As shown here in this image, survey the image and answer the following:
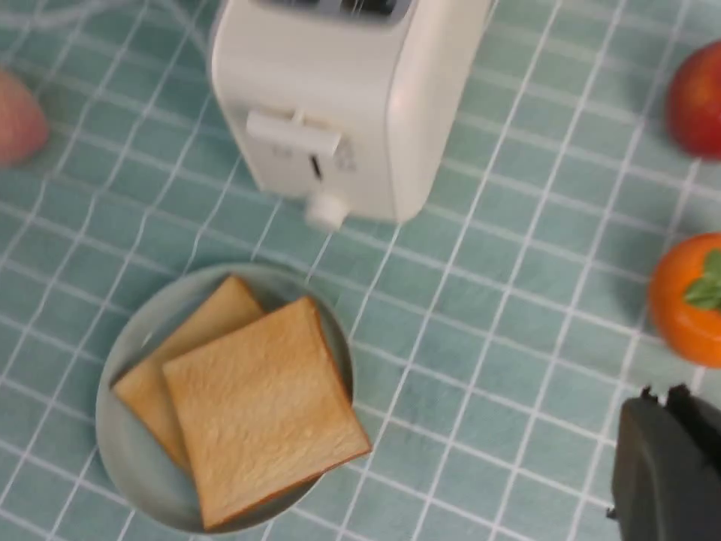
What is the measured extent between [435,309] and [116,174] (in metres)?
0.294

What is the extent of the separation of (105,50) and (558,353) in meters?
0.473

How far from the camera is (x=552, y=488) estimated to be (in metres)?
0.460

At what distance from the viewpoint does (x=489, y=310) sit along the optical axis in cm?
50.5

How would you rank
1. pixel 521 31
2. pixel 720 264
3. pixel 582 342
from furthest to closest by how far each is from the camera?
pixel 521 31
pixel 582 342
pixel 720 264

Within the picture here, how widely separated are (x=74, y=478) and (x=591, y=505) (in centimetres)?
37.1

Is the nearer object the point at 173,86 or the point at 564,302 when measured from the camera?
the point at 564,302

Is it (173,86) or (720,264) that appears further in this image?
(173,86)

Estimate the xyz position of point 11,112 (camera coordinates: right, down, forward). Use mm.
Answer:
(-265, -120, 538)

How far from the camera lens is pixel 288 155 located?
44.3 centimetres

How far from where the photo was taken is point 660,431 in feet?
0.309

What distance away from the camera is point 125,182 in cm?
58.4

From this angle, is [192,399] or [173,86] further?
[173,86]

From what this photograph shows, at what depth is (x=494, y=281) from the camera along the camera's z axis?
1.677ft

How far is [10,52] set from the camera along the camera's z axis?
64.8 centimetres

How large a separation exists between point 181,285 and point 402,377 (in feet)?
0.602

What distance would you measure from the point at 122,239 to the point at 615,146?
1.316 feet

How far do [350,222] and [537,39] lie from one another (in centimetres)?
21.8

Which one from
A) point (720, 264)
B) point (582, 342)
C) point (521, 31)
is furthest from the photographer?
point (521, 31)

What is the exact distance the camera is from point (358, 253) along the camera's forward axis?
0.535 metres

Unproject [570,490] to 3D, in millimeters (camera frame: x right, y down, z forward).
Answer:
(143, 150, 457)

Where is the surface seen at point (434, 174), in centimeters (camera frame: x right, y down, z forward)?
(5.5, -7.1, 50.1)

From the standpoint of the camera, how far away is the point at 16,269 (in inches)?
22.69
